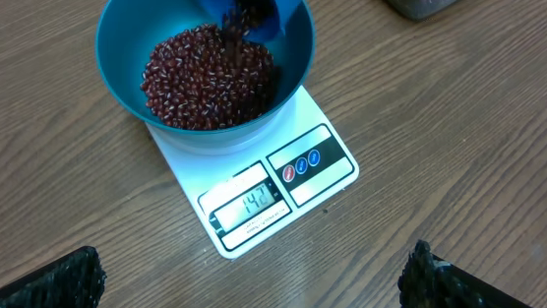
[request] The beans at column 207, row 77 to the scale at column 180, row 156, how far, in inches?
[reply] Best guess: 3.0 in.
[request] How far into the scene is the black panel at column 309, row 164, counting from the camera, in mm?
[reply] Maybe 303 mm.
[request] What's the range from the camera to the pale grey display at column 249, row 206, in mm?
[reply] Estimated at 287 mm.
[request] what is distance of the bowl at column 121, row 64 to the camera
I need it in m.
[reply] Its depth is about 0.258 m.
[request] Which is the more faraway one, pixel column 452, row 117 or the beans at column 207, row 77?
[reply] It's pixel column 452, row 117.
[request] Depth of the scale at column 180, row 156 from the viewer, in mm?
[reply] Approximately 294 mm.
